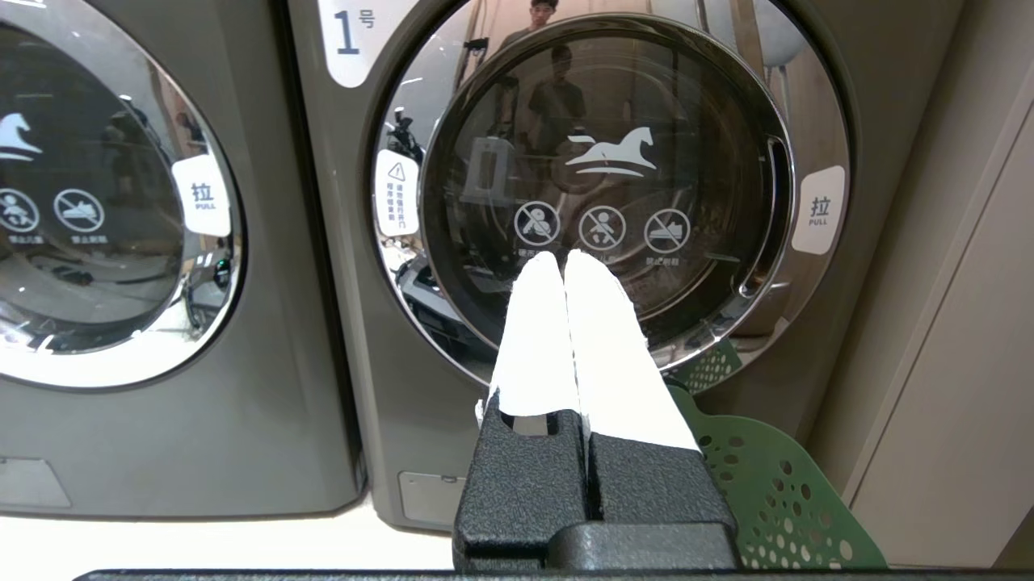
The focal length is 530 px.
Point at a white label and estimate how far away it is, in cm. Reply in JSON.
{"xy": [820, 212], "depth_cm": 58.2}
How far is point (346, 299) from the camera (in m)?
0.69
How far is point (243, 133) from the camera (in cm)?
60.0
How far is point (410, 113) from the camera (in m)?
0.56
